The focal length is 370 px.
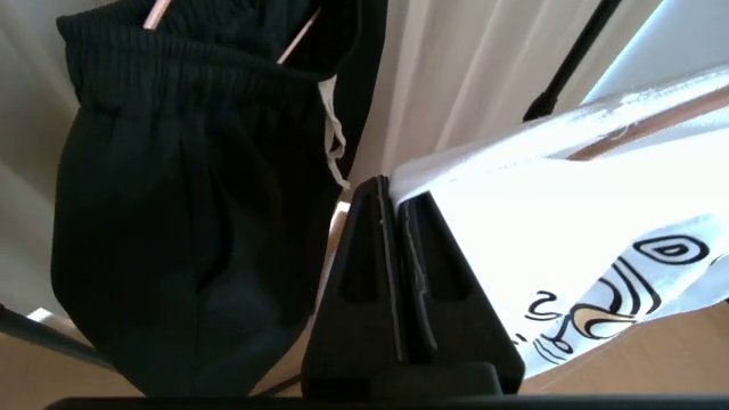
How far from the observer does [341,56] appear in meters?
0.318

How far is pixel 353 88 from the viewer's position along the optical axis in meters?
0.396
